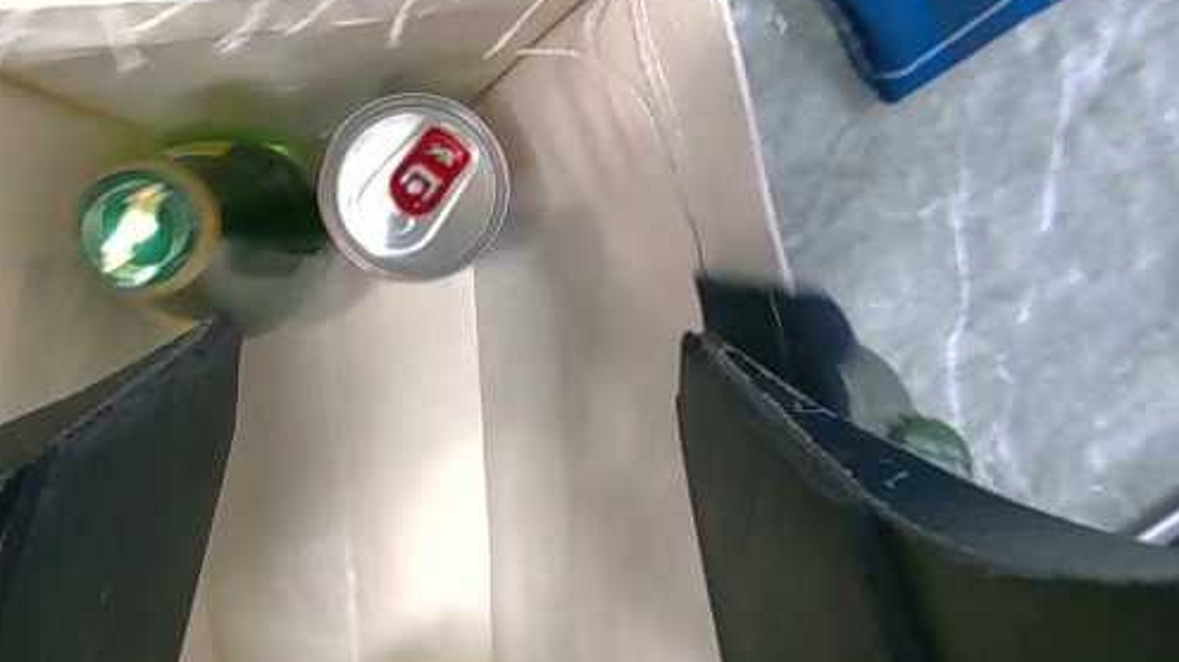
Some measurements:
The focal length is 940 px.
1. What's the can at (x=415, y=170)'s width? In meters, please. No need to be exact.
Somewhere near 0.05m.
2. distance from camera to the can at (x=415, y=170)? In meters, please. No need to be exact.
About 0.25m from the camera.
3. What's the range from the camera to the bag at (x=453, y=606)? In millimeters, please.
About 384mm.
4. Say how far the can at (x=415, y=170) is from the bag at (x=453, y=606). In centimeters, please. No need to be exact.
21cm
